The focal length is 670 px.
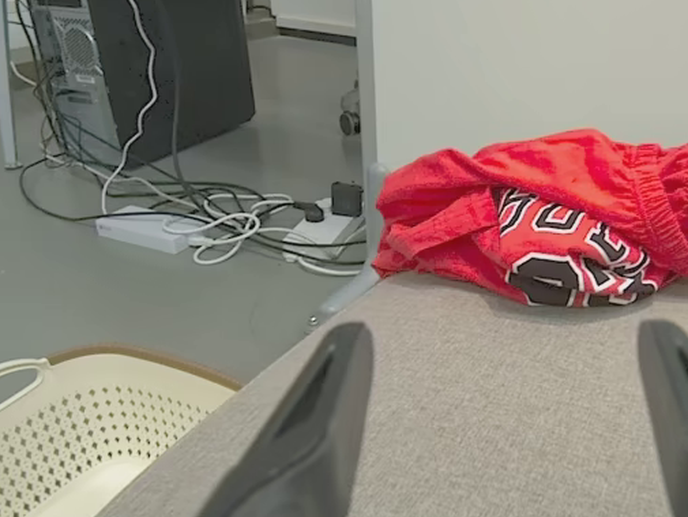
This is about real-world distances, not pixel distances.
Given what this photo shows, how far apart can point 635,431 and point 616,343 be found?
0.071 meters

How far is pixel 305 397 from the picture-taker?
0.305ft

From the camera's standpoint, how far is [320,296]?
1.208 m

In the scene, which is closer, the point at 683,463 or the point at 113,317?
the point at 683,463

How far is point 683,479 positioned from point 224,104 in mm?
1950

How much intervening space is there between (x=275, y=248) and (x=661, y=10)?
0.878 meters

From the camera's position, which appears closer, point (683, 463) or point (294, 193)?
point (683, 463)

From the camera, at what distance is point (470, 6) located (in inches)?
32.33

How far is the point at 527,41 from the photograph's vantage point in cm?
79.4

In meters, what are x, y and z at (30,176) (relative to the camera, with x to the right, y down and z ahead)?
(-0.727, -0.196, 1.828)

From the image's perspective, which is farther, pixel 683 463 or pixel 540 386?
pixel 540 386

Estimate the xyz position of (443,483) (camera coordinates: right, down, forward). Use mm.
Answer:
(40, 93, 279)

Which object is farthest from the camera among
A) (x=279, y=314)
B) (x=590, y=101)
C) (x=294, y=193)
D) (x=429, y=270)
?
(x=294, y=193)

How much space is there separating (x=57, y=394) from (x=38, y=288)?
599 mm

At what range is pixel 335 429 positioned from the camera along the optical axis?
0.087m

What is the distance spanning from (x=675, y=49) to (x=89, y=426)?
76.0 centimetres

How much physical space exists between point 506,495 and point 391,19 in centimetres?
75.9

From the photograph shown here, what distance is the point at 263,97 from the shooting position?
7.679 feet

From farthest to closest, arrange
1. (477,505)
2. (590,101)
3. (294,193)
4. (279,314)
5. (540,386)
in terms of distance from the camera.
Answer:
(294,193)
(279,314)
(590,101)
(540,386)
(477,505)

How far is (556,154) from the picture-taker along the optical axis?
0.388m

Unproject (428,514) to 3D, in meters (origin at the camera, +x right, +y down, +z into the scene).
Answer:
(0.033, 0.101, 0.266)

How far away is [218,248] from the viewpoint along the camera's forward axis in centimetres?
140.5

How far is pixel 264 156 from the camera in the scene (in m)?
1.868
